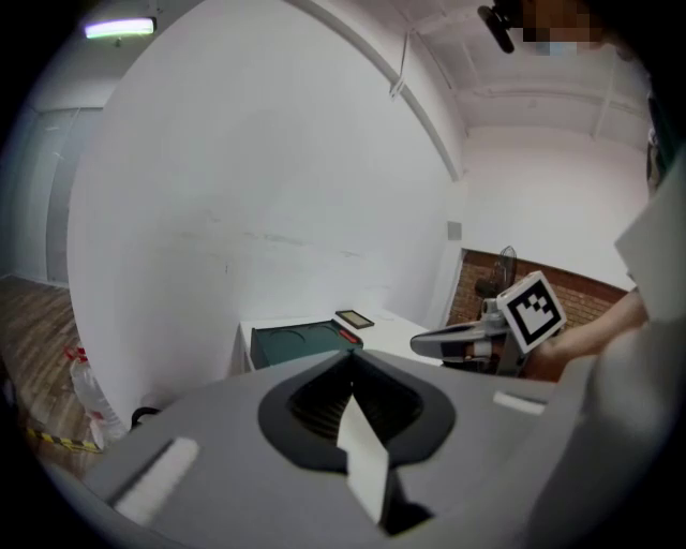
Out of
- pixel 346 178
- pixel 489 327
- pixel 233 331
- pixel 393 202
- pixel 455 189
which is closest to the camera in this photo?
pixel 489 327

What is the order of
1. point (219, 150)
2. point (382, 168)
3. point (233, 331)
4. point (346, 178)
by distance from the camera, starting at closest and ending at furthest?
point (219, 150)
point (233, 331)
point (346, 178)
point (382, 168)

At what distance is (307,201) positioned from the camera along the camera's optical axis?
518 mm

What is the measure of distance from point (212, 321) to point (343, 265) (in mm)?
526

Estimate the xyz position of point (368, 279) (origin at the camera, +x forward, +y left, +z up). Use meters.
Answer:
(0.824, -0.120, -0.026)

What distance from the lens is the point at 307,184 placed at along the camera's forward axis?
0.501 meters

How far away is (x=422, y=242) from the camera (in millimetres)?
1160

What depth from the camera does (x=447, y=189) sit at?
4.370ft

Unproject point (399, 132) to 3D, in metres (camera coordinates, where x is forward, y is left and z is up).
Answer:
(0.719, -0.310, 0.810)

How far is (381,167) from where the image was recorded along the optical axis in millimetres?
696

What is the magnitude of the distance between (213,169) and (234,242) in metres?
0.212

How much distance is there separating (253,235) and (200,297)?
240mm

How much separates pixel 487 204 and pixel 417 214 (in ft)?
3.603

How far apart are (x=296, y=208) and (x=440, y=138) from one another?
1.330 meters

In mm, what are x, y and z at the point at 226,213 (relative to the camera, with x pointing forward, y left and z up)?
(373, 326, 167)

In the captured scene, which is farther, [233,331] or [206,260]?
[233,331]

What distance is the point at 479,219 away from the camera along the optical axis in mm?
1362

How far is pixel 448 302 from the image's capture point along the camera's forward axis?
163.0 centimetres

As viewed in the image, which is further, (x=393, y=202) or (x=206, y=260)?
(x=393, y=202)

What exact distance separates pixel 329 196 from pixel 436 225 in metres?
1.140

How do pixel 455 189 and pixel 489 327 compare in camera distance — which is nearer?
pixel 489 327

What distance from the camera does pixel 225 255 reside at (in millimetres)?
398

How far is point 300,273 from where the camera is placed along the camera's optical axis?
1.876 feet
